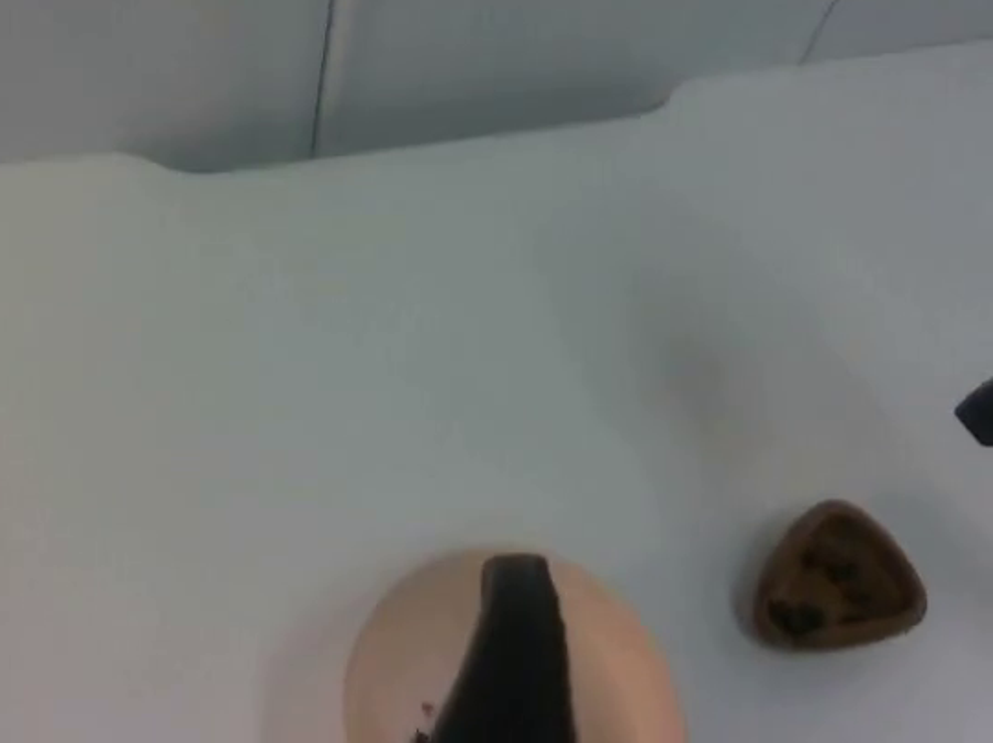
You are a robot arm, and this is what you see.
**Width across the cup at pixel (837, 575), please. Answer in a sentence.**
The cup at pixel (837, 575) is approximately 85 millimeters in width.

**Find the distance between the bowl at pixel (635, 677) and the cup at pixel (837, 575). Answer in a sentence.**
Going straight from the bowl at pixel (635, 677) to the cup at pixel (837, 575) covers 168 millimeters.

